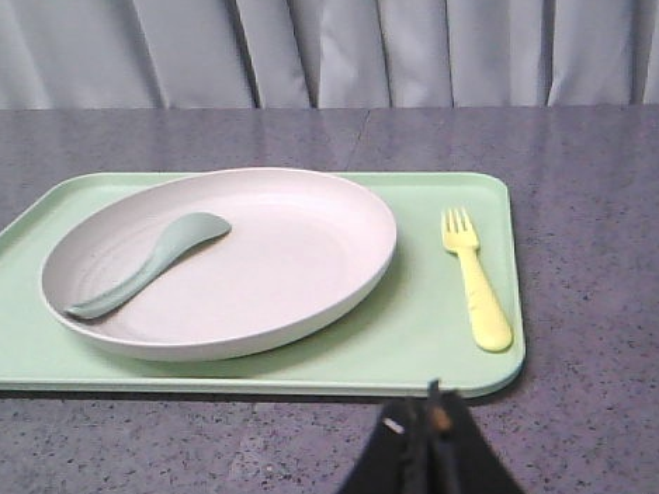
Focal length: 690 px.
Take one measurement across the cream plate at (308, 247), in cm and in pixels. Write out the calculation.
True size ≈ 21.6 cm
Edges: (46, 299), (394, 230)
Size in the image = √((394 − 46)² + (299 − 230)²) = 355 px
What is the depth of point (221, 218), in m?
0.51
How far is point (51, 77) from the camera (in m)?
0.78
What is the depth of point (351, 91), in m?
0.76
